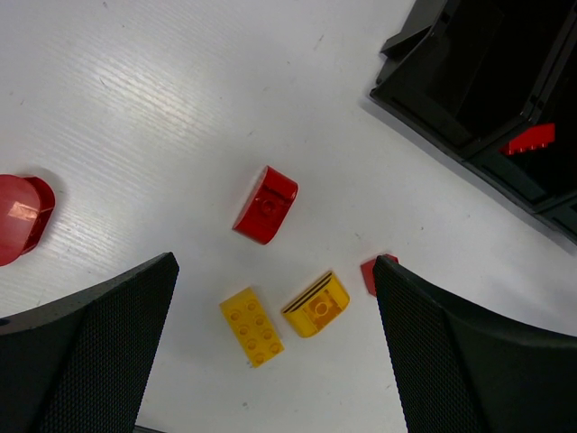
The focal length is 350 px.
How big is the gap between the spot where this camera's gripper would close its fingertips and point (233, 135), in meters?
0.18

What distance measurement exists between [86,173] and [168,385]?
19.2cm

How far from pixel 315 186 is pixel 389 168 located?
80 millimetres

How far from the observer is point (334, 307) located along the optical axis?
1.073ft

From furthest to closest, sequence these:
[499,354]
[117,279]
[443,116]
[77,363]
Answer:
[443,116]
[117,279]
[77,363]
[499,354]

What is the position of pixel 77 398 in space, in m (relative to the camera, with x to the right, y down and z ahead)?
(-0.049, 0.042, 0.082)

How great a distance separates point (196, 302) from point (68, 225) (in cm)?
11.8

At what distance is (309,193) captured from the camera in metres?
0.33

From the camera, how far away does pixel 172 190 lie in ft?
0.95

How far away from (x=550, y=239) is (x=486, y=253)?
0.339 ft

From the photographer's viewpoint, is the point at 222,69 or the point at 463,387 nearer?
the point at 463,387

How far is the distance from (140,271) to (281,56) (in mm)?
245

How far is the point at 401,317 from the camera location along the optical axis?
0.11 meters

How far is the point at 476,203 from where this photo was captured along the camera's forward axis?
39.0 centimetres

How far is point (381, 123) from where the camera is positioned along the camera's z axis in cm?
34.0

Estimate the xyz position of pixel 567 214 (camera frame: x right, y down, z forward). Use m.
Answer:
(0.308, -0.005, 0.383)

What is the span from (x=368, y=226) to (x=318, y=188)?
6.6 centimetres

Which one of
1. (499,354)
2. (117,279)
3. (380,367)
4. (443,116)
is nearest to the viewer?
(499,354)

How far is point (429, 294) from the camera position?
0.327 feet

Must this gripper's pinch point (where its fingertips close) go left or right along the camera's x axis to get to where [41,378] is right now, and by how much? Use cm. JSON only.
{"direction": "left", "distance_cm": 4.4}

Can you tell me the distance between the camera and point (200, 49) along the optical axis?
0.921ft

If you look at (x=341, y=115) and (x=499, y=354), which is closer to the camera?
(x=499, y=354)

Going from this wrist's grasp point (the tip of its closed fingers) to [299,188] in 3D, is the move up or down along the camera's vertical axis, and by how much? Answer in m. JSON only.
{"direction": "up", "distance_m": 0.045}

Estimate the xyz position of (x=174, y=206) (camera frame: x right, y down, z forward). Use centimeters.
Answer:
(-9.3, -1.0, 29.0)

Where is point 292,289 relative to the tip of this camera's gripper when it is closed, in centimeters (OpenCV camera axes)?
(1.1, 4.9, 18.4)

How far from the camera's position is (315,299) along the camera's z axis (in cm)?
32.1
